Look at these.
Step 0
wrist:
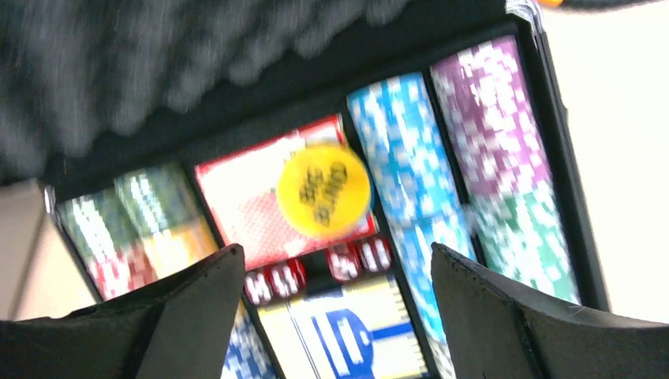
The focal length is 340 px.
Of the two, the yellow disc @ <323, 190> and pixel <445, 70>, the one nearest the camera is pixel <445, 70>.
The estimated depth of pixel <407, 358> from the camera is 20.9 centimetres.
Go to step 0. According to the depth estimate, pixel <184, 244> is 19.5 centimetres from the camera.
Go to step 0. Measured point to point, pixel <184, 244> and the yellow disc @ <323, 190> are 8.7 centimetres apart.
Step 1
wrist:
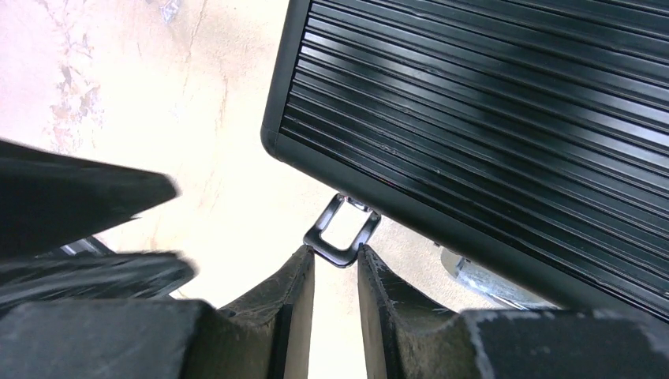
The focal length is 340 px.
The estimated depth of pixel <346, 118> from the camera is 12.8 centimetres.
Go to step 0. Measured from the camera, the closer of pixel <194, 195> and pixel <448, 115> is pixel <448, 115>.
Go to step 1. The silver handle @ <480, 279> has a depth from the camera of 17.6 centimetres.
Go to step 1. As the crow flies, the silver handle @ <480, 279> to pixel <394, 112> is 10.6 centimetres.
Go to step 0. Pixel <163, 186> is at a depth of 19.0 centimetres.
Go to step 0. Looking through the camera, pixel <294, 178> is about 18.1 centimetres away.
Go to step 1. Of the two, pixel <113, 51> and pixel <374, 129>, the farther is pixel <113, 51>.
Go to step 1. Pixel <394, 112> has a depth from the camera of 12.0 centimetres.
